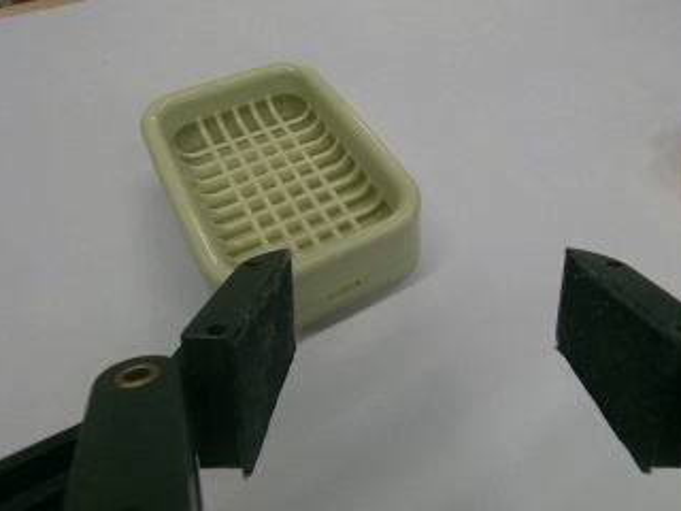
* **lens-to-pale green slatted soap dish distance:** 21 cm
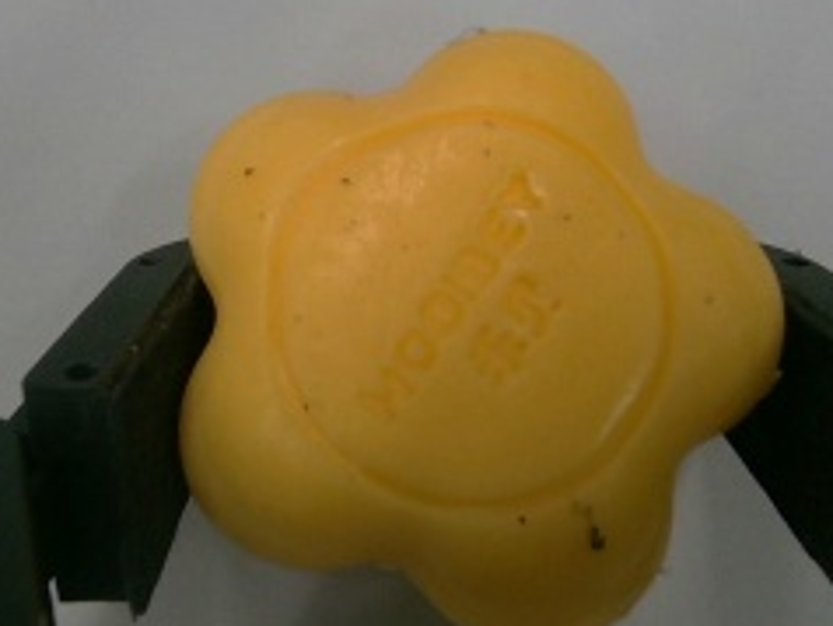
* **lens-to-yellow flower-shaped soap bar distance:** 6 cm
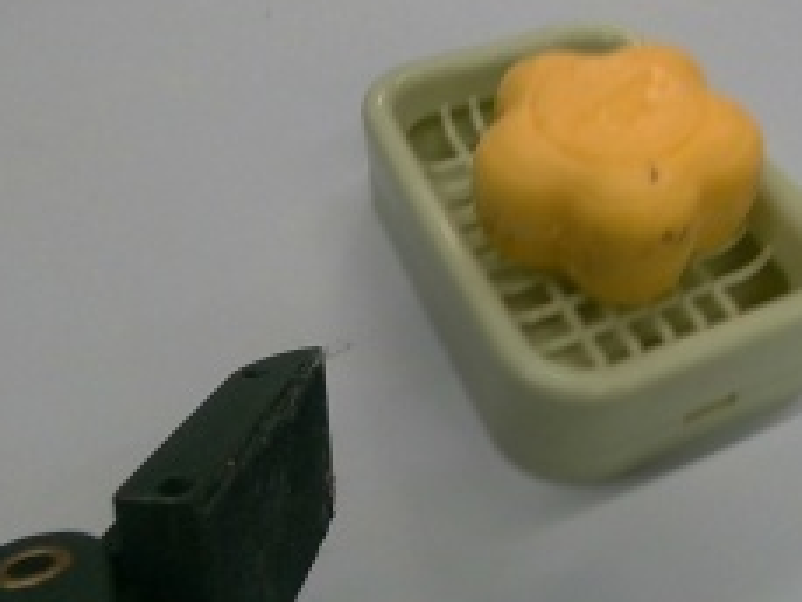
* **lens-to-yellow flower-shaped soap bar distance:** 16 cm
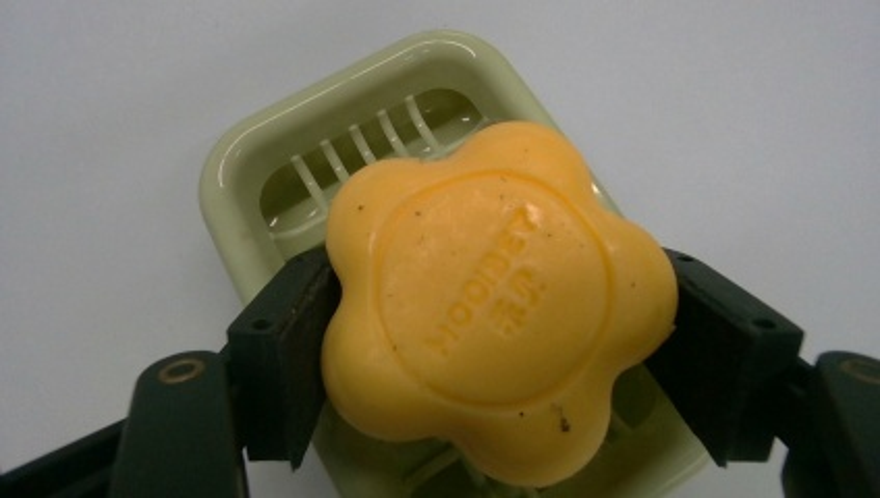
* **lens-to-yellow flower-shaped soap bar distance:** 7 cm
